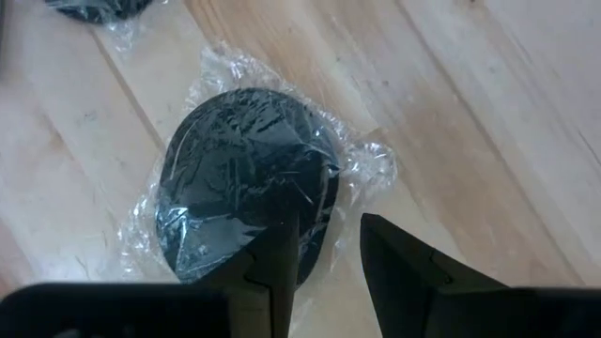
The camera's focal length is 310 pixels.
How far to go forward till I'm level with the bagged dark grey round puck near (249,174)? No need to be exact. 1 inch
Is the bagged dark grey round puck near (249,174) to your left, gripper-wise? Yes
